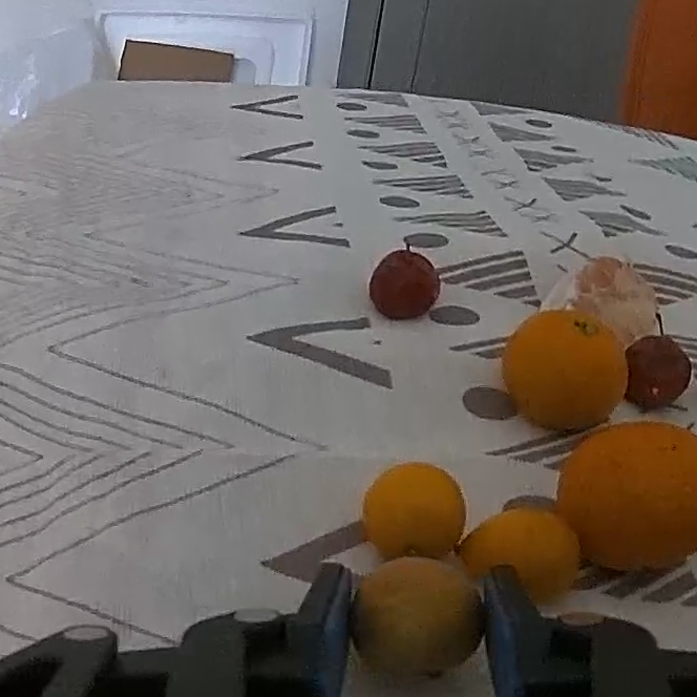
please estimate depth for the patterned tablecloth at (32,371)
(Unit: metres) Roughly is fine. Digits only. 0.22
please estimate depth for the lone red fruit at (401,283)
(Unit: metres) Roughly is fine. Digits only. 0.27
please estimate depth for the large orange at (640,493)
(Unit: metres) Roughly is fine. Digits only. 0.18
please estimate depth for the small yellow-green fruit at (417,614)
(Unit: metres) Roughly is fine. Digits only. 0.13
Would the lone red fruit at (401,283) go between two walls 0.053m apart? Yes
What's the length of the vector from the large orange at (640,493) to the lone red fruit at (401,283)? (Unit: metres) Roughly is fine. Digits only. 0.12
